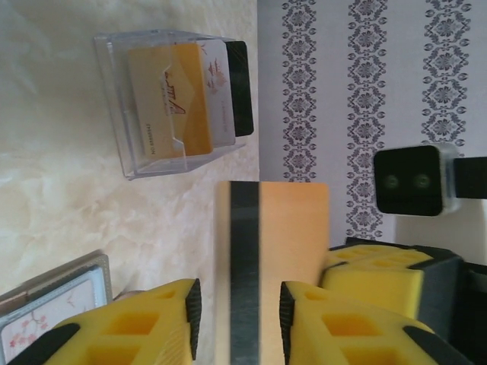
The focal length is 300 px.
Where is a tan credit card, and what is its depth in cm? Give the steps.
Location: (166, 72)
Edges: (163, 46), (176, 157)
Apparent size = √((176 − 163)² + (157 − 46)²) = 112 px
Actual size ≈ 8.4 cm
Distance = focal length × actual size ÷ apparent size = 300 × 8.4 ÷ 112 = 22.5 cm
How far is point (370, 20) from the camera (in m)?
0.58
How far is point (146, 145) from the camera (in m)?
0.24
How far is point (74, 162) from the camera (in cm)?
18.9
